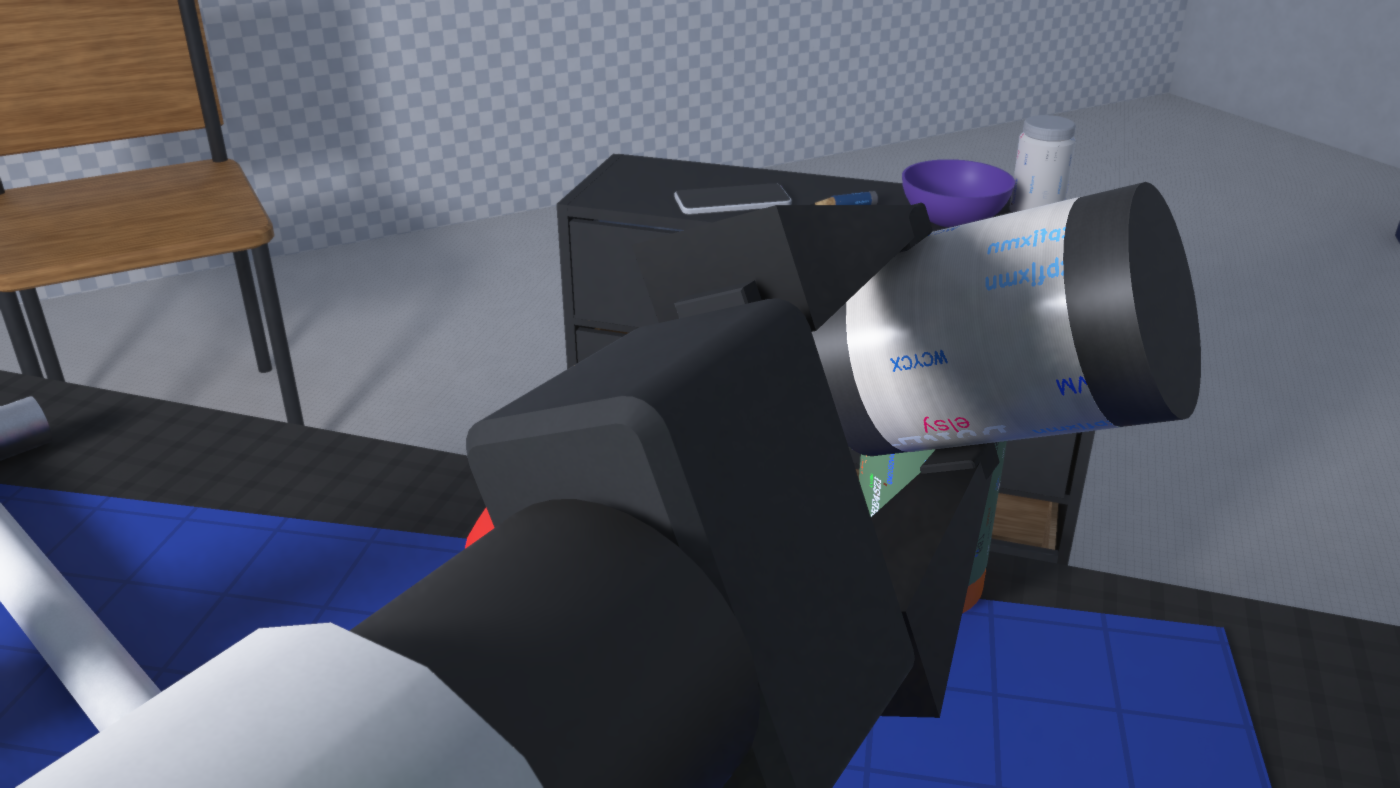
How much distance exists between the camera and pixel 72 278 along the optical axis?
1825 millimetres

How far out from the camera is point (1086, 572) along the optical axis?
543 mm

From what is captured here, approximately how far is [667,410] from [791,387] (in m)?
0.04

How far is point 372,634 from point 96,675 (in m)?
0.35

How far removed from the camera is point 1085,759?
17.49 inches

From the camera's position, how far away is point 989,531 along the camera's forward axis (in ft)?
1.65

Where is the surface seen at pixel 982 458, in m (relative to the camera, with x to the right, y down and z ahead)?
(0.076, 0.017, 0.315)

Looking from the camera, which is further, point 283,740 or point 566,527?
point 566,527

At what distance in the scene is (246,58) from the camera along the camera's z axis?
2.73m

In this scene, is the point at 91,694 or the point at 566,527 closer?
the point at 566,527

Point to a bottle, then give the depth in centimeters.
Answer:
(1020, 329), 27.7 centimeters

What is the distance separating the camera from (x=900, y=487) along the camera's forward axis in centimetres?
48.2

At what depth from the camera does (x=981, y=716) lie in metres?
0.46

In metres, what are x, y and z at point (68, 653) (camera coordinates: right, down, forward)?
(-0.249, 0.102, 0.460)

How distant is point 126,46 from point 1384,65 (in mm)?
3421

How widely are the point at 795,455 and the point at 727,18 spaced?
3236 millimetres

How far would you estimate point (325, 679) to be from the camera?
0.449 feet

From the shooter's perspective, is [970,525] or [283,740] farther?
[970,525]
